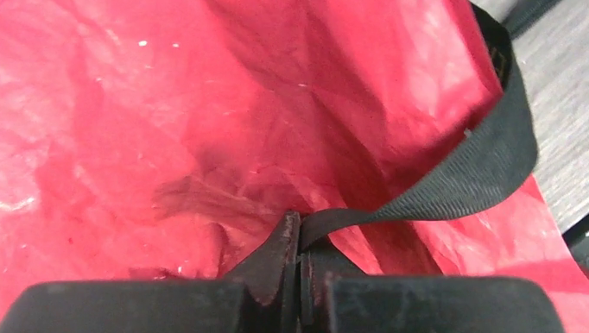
Question: Which one's further back, the spot at (116, 118) or the spot at (528, 43)?
Answer: the spot at (528, 43)

Question: Which one's further back, the spot at (21, 147) or the spot at (450, 98)?
Answer: the spot at (21, 147)

Question: Estimate the distance that separates the spot at (116, 118) and the spot at (450, 98). [centimetres]
Answer: 11.6 cm

